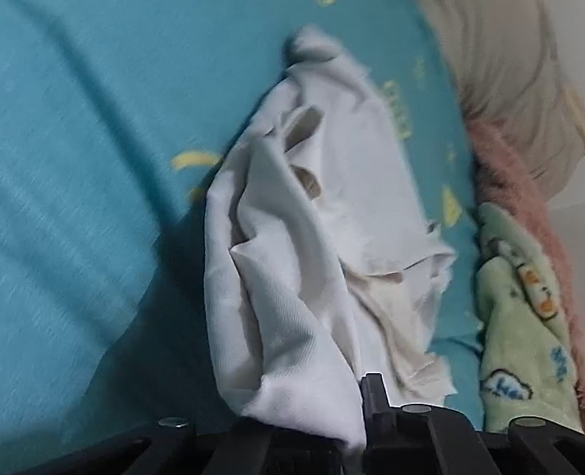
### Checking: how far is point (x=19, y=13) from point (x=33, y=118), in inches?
approx. 2.1 in

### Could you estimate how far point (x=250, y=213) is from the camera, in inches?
approx. 7.7 in

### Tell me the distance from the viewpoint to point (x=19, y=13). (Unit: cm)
approx. 18.5 cm

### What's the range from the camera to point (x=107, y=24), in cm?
approx. 22.8 cm

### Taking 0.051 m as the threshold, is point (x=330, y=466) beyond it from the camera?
yes

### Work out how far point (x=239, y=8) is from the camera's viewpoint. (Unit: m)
approx. 0.346 m

